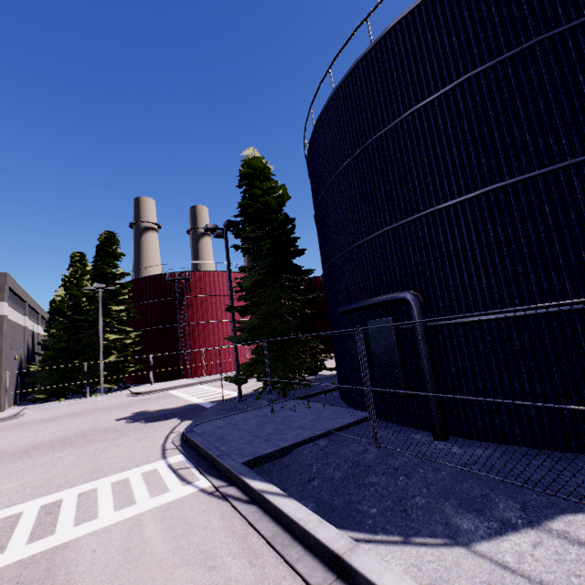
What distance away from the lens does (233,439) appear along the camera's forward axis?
9.19m

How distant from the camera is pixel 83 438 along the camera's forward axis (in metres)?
12.6

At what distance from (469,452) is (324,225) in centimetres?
957

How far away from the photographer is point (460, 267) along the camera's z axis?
24.9 feet

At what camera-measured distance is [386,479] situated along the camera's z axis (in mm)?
6254

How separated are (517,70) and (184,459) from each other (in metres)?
13.5

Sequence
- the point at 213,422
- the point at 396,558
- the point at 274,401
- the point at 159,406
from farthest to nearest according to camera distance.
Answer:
the point at 159,406
the point at 274,401
the point at 213,422
the point at 396,558

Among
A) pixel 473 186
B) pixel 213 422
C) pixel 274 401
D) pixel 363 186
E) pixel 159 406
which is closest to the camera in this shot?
pixel 473 186

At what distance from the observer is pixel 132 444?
10828mm

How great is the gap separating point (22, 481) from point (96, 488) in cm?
315

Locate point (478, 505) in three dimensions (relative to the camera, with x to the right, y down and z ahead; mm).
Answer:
(3130, 3591, 4922)

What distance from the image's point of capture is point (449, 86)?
25.8ft

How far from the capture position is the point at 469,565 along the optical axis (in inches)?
159

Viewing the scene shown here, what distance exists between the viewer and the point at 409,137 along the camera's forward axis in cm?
862

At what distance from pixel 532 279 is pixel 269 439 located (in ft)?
26.3

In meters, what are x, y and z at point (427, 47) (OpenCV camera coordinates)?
(3.84, -6.96, 8.33)

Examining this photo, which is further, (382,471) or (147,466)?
(147,466)

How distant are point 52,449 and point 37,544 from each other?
7.89 m

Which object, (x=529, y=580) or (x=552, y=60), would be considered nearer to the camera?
(x=529, y=580)

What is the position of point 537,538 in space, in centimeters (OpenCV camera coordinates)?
(345, 348, 413)

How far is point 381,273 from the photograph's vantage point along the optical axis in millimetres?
9508

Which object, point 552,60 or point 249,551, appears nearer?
point 249,551

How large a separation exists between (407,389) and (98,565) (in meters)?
7.69
